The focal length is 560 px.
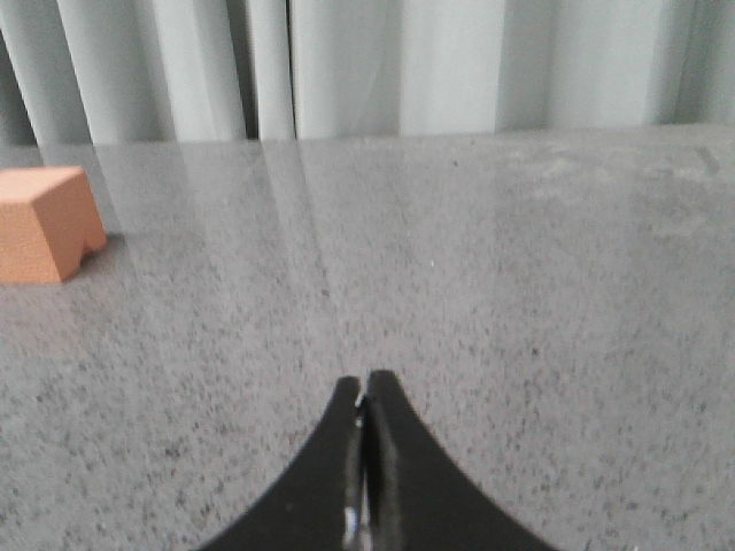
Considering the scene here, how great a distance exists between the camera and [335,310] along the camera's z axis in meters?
0.322

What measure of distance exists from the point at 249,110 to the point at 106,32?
0.177m

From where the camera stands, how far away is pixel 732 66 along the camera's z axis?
595mm

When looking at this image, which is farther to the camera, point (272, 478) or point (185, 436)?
point (185, 436)

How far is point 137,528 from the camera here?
201 millimetres

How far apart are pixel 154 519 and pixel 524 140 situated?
20.32 inches

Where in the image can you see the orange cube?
[45,224]

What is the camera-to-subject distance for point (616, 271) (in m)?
0.342

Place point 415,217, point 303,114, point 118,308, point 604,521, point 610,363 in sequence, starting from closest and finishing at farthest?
point 604,521 → point 610,363 → point 118,308 → point 415,217 → point 303,114

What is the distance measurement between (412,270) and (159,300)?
157 millimetres

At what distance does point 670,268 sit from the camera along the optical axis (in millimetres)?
341

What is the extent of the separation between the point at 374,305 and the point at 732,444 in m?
0.177

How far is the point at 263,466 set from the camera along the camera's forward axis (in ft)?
0.730

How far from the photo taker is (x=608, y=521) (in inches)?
7.54

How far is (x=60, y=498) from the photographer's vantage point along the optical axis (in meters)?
0.215

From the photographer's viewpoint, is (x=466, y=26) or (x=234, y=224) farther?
(x=466, y=26)

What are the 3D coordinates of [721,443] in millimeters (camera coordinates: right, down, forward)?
(137, 70, 218)

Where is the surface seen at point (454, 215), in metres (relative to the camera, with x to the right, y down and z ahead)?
(0.069, -0.036, 0.432)
